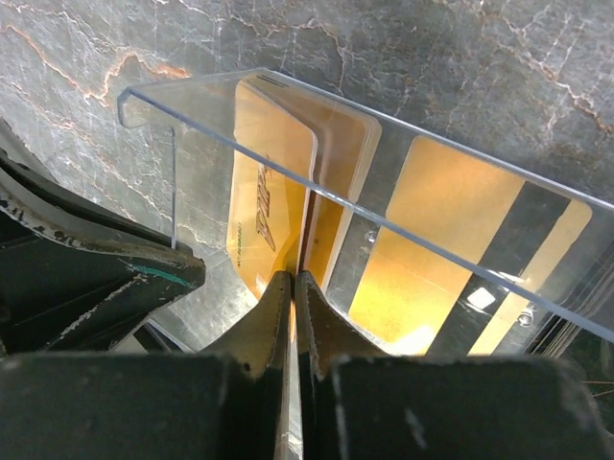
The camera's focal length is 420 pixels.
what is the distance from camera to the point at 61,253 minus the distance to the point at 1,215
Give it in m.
Depth-wise, the point at 61,253 exceeds the point at 1,215 by 0.026 m.

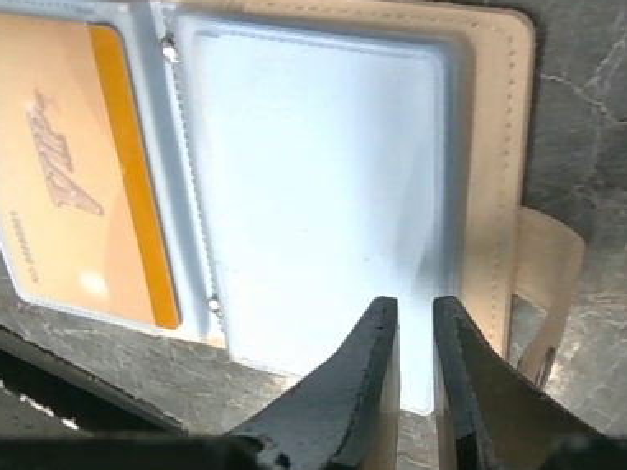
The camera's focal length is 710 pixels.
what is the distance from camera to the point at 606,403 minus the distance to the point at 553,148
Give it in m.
Depth-wise, the point at 606,403 exceeds the point at 553,148 by 0.027 m.

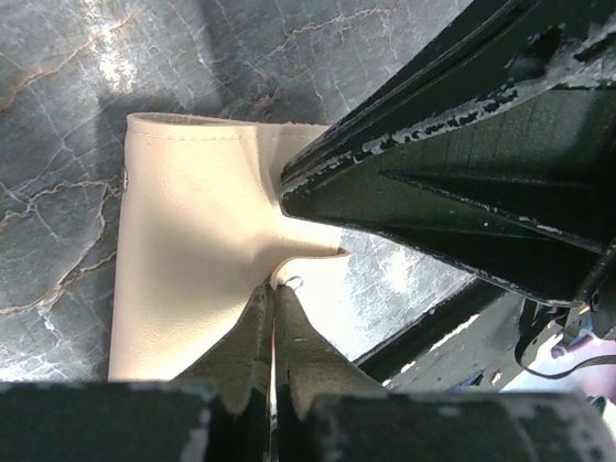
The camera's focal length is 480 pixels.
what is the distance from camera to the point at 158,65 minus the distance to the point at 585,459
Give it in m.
Depth-wise, the point at 158,65 exceeds the point at 585,459 by 0.088 m.

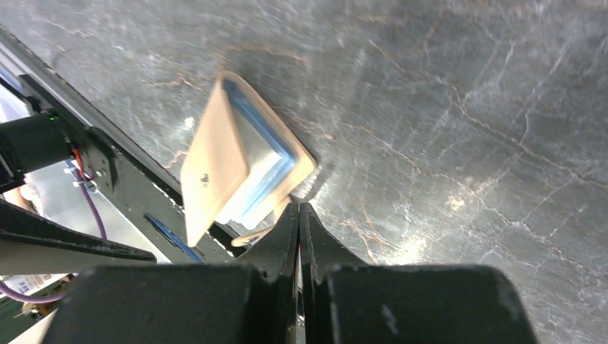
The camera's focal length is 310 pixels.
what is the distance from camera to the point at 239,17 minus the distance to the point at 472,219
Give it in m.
Depth-wise, the point at 239,17 exceeds the point at 472,219 by 0.028 m.

